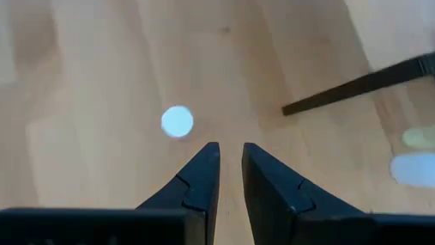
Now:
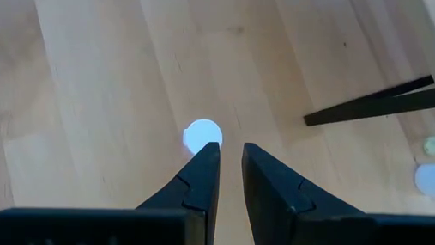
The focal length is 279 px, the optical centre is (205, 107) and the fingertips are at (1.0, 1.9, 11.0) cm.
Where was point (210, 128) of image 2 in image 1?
[185, 116]
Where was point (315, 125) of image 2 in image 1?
[292, 114]
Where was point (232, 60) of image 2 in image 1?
[218, 58]
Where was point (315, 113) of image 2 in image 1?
[293, 104]
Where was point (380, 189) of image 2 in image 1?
[354, 174]
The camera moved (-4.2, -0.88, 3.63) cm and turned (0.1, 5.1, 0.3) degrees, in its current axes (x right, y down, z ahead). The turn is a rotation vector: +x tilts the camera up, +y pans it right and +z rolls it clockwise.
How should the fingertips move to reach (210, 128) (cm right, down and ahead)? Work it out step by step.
Match in image 1: (185, 116)
Lens distortion: small
Without the rotation = (185, 116) rotated by (-0.1, -5.1, -0.3) degrees = (160, 117)
Parallax in x = 160 − 210 = -50 px
Pixels from centre = 160 − 205 = -45 px
Depth = (focal length × move right − pixels from centre × move ahead) ÷ parallax = (279 × (-4.2) − (-45) × 3.63) ÷ (-50) = (-1171.8 − (-163.35)) ÷ (-50) = -1008.45 ÷ (-50) = 20.2 cm
Right of the camera = (x − centre x) × depth ÷ focal length = (210 − 205) × 20.2 ÷ 279 = 0.4 cm
Down from the camera = (y − centre y) × depth ÷ focal length = (128 − 107) × 20.2 ÷ 279 = 1.5 cm
From the fingertips = (right, down, depth) − fingertips = (0.4, 1.5, 20.2) − (1.0, 1.9, 11.0) = (-0.6, -0.4, 9.2) cm
Between the fingers? no
